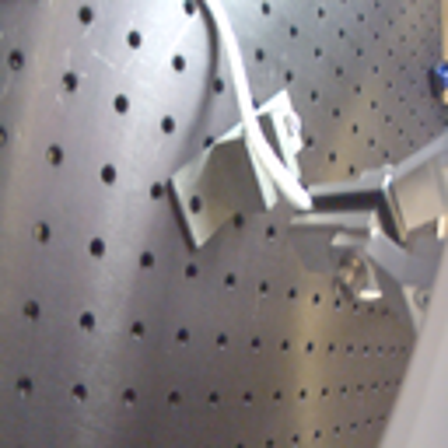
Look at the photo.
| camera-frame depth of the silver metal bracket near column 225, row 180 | 0.186 meters |
